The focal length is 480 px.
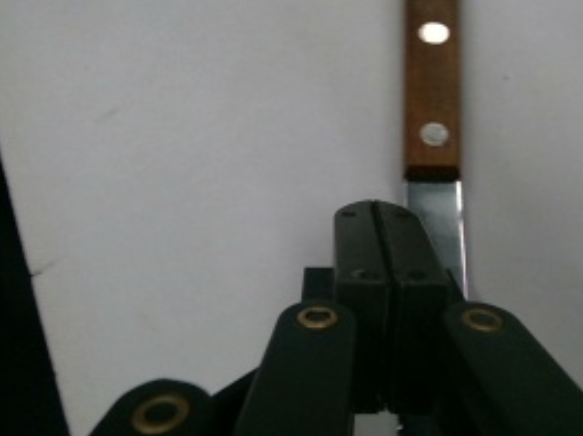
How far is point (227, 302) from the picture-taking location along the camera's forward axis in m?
0.114

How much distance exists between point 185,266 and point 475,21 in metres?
0.100

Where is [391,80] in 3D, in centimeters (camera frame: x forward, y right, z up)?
(12.5, 2.6, 3.6)

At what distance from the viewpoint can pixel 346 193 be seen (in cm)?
11.7

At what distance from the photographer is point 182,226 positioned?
0.121m

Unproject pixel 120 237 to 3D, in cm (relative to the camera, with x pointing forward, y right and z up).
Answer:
(12.3, -4.2, -0.5)

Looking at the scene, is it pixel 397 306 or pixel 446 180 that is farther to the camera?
pixel 446 180

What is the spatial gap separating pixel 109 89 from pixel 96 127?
0.47 inches

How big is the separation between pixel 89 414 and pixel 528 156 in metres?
0.118

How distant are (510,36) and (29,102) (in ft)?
0.442

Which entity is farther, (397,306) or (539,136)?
(539,136)

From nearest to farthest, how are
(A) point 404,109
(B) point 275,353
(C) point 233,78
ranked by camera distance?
(B) point 275,353 → (A) point 404,109 → (C) point 233,78

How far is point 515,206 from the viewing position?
109mm

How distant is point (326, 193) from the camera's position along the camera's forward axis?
0.118 metres

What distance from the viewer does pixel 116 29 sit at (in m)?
0.144

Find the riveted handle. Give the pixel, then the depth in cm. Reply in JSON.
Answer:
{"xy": [431, 71], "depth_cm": 11.3}

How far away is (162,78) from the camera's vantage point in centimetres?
13.6

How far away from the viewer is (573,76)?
0.385 ft
